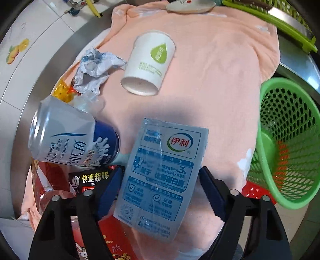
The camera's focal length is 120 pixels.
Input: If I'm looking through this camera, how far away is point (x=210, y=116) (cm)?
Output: Estimated at 14.1 centimeters.
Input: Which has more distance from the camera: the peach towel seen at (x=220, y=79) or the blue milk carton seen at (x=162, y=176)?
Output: The peach towel, by depth.
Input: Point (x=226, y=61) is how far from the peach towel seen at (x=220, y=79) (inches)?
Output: 1.9 inches or so.
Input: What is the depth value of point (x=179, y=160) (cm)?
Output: It's 9.5 centimeters away.
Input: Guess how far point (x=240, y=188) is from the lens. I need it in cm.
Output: Close to 11.2 centimeters.
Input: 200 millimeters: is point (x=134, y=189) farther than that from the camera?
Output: No
